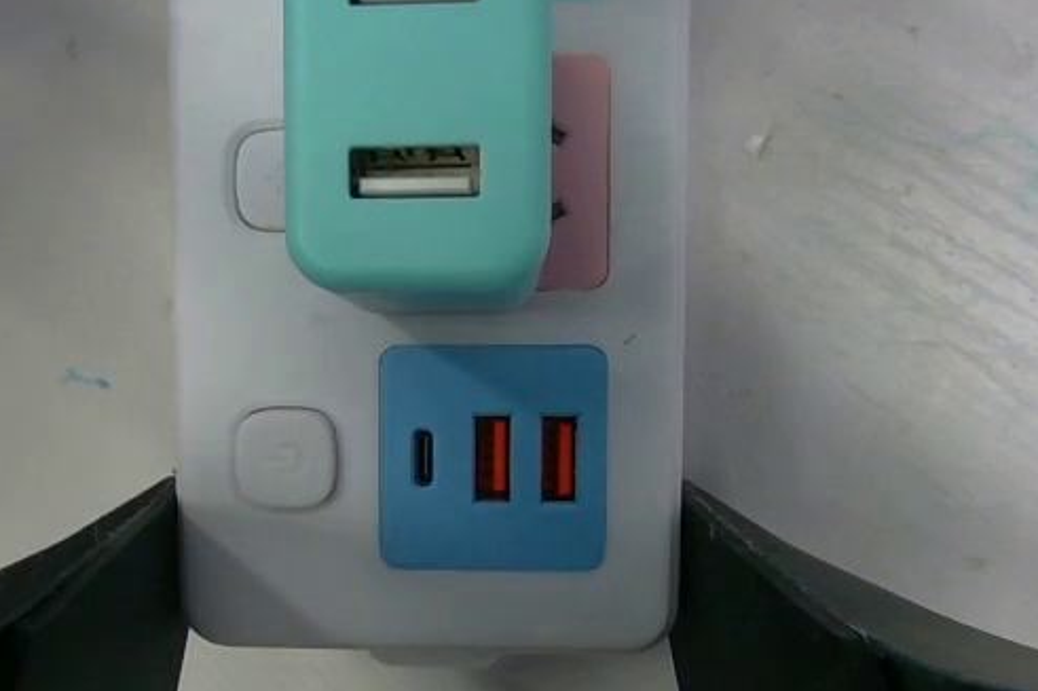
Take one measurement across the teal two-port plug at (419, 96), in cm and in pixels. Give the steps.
Actual span ≈ 2.8 cm
Edges: (286, 96), (550, 96)
Apparent span = 550 − 286 = 264 px
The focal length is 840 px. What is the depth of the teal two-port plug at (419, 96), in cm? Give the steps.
Depth = focal length × actual span / apparent span = 840 × 2.8 / 264 = 8.9 cm
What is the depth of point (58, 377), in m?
0.212
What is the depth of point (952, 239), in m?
0.132
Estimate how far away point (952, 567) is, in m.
0.136
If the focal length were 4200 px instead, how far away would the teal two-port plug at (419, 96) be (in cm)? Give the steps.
Depth = focal length × actual span / apparent span = 4200 × 2.8 / 264 = 44.5 cm
